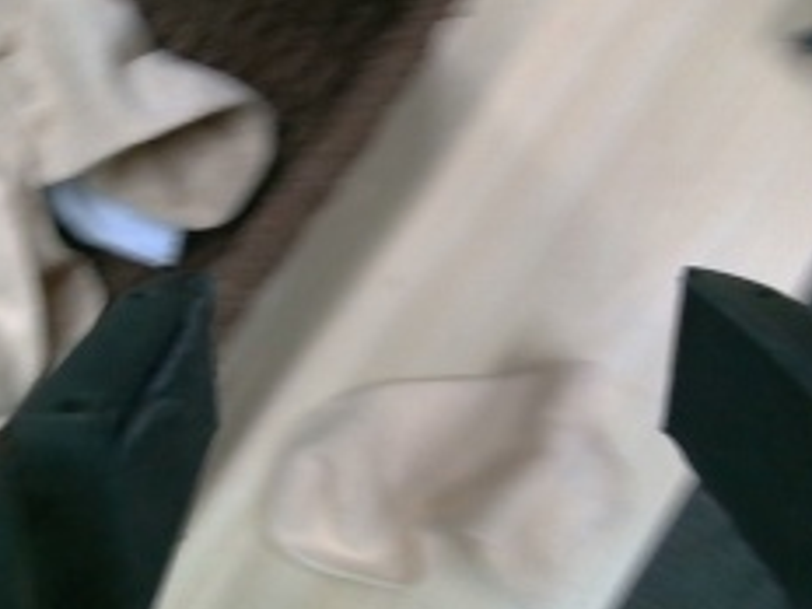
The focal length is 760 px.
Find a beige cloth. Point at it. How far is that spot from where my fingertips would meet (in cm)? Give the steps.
Where the fingertips would meet: pixel (436, 323), depth ≈ 11.4 cm
Beige cloth: pixel (467, 460), depth ≈ 30.5 cm
Ahead = object depth - fingertip depth = 30.5 - 11.4 = 19.1 cm
Right of the fingertips ≈ 2.9 cm
Down from the fingertips ≈ 6.7 cm
Straight-line distance = √(ahead² + right² + down²) = √(19.1² + 2.9² + 6.7²) = 20.4 cm
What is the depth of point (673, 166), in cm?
32.8
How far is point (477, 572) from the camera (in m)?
0.302
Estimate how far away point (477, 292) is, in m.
0.310
